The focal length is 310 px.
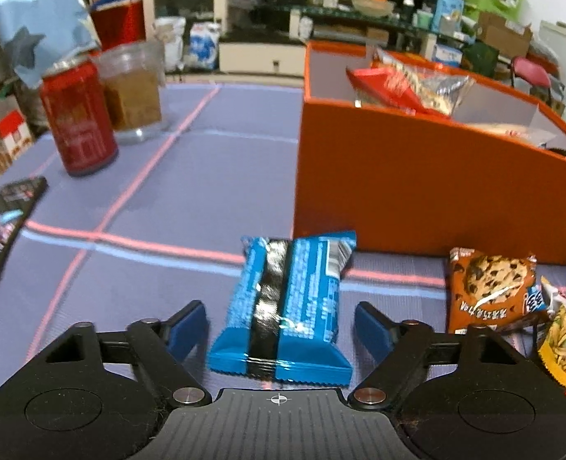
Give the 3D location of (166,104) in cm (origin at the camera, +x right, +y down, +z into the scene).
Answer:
(-16.2, -17.4, 38.0)

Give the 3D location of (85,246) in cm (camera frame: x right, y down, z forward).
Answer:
(-14.9, 1.2, 19.8)

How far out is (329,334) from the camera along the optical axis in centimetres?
14.1

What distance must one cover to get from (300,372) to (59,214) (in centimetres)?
24.0

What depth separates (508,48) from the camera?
1093mm

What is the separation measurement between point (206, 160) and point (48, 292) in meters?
0.182

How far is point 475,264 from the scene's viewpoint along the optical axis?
0.553 ft

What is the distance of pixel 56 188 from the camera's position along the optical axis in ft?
0.810

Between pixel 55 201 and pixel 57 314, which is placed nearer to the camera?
pixel 57 314

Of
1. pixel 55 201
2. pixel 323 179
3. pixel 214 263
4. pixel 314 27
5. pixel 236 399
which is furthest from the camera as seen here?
pixel 314 27

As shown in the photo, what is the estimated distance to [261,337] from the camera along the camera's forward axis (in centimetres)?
14.1

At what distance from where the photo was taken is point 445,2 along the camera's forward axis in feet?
3.399

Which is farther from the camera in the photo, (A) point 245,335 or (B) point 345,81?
(B) point 345,81

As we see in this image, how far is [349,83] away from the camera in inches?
10.92

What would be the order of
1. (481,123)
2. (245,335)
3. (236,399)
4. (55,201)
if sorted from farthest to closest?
1. (481,123)
2. (55,201)
3. (245,335)
4. (236,399)

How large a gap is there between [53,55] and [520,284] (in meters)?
1.340

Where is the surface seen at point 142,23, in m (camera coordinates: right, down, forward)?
(-0.771, -1.135, 1.279)

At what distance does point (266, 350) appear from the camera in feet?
0.454

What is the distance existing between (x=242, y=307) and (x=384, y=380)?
0.311 feet

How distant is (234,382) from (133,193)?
18.2 cm

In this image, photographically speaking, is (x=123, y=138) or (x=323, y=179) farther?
(x=123, y=138)

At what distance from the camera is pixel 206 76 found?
138.0 cm

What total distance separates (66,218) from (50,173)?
0.340 feet
